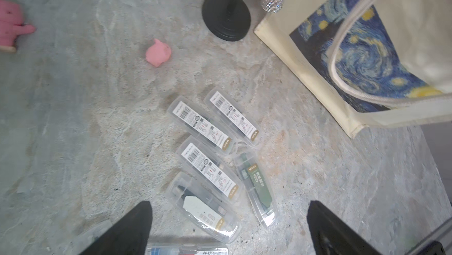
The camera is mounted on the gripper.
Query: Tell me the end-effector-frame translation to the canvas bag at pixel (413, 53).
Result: Right: 0.234 m, up: 0.048 m and forward: 0.164 m.
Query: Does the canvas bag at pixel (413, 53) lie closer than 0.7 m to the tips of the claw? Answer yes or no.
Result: Yes.
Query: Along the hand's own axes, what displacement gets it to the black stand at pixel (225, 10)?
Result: Left: 0.012 m, up: 0.098 m and forward: 0.358 m.
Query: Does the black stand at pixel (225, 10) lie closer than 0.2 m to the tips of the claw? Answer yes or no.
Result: No.
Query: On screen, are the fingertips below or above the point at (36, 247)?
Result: Above.
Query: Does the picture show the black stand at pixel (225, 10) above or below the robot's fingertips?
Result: Above.
